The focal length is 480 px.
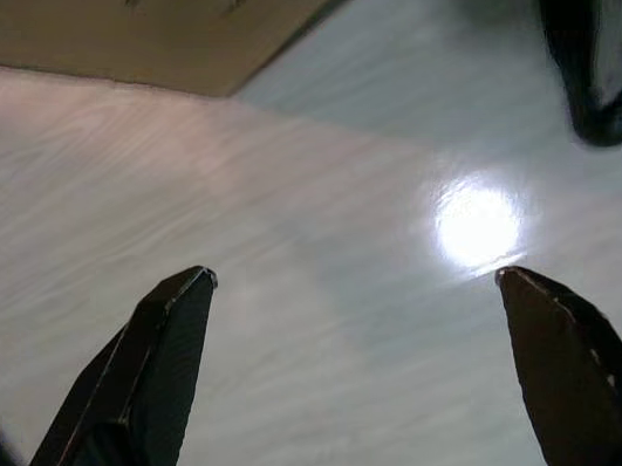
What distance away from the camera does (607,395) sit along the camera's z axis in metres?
0.070

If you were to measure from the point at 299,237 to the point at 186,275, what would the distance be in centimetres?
37.8

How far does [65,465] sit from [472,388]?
47.6 cm

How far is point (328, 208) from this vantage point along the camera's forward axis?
0.468 metres

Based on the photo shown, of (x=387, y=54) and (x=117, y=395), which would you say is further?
(x=387, y=54)

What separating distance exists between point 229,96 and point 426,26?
0.195m

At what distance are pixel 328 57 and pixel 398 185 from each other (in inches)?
5.35

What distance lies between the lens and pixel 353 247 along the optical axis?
0.473 metres

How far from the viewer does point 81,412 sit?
68mm

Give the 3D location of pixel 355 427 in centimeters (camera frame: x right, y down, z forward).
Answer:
(4.7, 20.6, 49.7)

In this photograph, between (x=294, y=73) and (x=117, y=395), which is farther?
(x=294, y=73)

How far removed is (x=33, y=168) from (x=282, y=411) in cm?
36.2

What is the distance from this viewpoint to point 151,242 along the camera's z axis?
0.493 metres

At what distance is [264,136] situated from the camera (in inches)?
18.13

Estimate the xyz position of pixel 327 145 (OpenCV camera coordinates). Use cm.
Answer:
(1.6, -8.4, 45.6)

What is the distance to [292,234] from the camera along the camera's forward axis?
1.562ft

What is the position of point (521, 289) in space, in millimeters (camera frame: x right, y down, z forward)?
(46, 12, 101)

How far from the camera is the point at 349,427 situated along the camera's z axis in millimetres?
498

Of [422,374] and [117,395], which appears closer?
[117,395]

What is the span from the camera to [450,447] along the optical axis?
1.600ft

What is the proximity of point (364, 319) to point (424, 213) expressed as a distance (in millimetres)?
122
